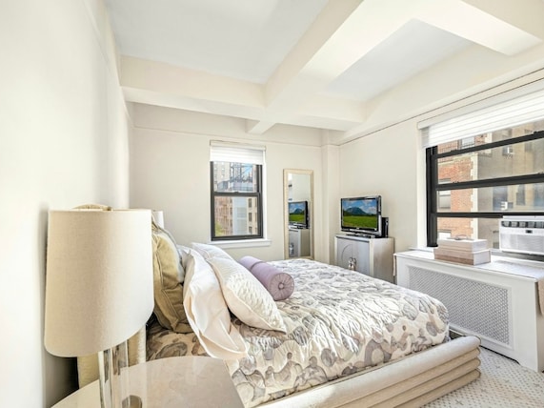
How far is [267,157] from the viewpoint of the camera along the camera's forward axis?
4.00 m

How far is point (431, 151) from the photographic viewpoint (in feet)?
10.2

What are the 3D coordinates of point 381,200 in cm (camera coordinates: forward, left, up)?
(354, -152, 5)

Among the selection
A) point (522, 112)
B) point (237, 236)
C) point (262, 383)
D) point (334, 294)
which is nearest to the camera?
point (262, 383)

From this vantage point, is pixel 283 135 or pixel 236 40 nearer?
pixel 236 40

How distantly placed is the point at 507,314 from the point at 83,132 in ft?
10.2

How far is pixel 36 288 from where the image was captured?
71 centimetres

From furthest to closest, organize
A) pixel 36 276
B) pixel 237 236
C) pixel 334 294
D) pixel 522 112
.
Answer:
pixel 237 236
pixel 522 112
pixel 334 294
pixel 36 276

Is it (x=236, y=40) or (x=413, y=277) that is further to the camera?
(x=413, y=277)

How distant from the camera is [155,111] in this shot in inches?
132

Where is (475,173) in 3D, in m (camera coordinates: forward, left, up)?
(2.73, -2.17, 0.33)

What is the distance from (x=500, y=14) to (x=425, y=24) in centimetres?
48

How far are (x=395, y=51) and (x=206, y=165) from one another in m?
2.58

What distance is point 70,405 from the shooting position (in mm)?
766

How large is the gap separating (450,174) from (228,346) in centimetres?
306

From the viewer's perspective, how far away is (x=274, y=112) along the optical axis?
119 inches

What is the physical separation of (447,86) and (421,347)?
2433 millimetres

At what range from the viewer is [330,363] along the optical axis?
1.33 meters

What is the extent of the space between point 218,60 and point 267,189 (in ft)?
6.50

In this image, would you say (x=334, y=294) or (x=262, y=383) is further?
(x=334, y=294)

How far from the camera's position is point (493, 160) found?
2.59 meters

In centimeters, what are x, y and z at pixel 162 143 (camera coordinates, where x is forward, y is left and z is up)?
(338, 148, 82)

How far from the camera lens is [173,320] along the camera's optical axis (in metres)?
1.30
